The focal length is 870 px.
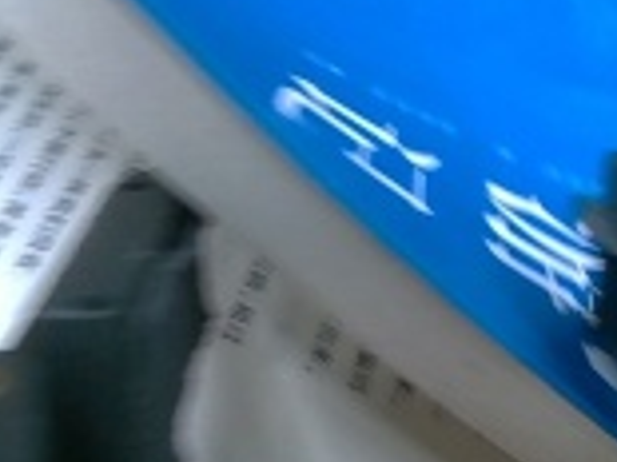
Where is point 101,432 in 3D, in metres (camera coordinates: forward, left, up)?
(0.071, 0.017, -0.016)

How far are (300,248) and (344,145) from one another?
0.042m

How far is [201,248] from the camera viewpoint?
0.088 m

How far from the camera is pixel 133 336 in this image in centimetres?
7.0

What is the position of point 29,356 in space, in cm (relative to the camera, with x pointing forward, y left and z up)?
(6.9, 2.2, -1.0)

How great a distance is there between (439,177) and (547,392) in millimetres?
48

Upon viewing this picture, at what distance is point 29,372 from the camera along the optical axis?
67 mm

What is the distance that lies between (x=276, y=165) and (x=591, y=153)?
86 millimetres

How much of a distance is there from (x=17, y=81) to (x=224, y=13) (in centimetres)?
4.2

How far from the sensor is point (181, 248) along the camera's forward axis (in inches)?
3.32

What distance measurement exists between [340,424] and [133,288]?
0.057m

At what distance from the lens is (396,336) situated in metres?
0.091

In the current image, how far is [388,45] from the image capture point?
160 millimetres

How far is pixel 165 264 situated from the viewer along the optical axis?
8.0 cm

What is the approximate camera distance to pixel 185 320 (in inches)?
3.34

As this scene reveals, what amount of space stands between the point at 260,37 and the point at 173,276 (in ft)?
0.254

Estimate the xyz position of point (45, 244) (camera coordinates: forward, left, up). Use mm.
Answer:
(135, 40, -2)

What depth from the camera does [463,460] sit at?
0.124 metres
